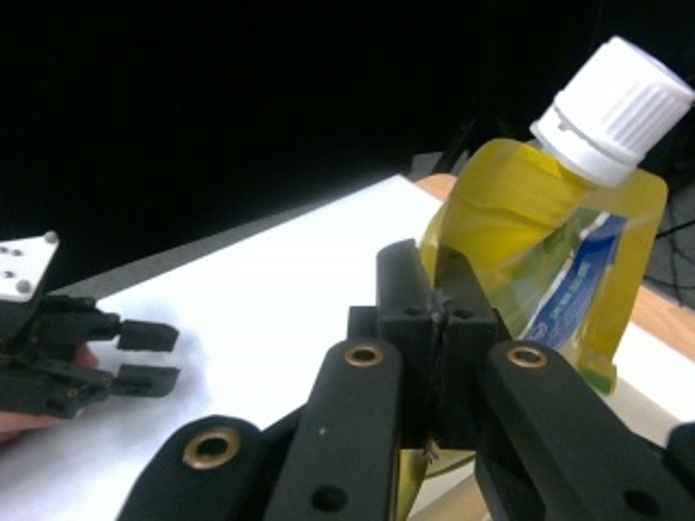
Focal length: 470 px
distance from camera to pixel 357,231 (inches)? I'd estimate 19.8 inches.
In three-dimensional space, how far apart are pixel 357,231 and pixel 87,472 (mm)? Roughly 310 millimetres in a straight line.
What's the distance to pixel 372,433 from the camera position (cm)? Looks like 5.6 centimetres.
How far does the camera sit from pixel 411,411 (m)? Roughly 0.083 metres from the viewpoint.
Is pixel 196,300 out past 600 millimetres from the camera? nope
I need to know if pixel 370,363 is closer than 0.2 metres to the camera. yep
